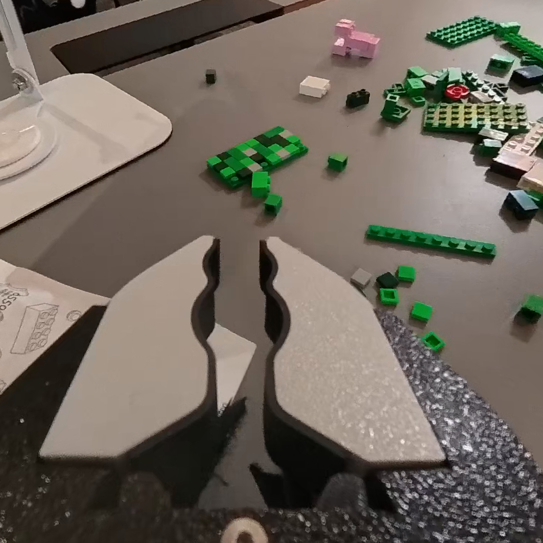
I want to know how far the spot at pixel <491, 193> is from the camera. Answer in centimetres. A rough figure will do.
Roughly 25cm

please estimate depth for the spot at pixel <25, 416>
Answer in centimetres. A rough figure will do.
Roughly 7cm

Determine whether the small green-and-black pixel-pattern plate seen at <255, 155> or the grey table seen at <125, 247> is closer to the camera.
The grey table

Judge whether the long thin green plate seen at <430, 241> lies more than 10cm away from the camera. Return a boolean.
True

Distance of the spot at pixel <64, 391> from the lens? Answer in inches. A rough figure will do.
Roughly 3in

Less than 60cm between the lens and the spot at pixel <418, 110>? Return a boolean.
True

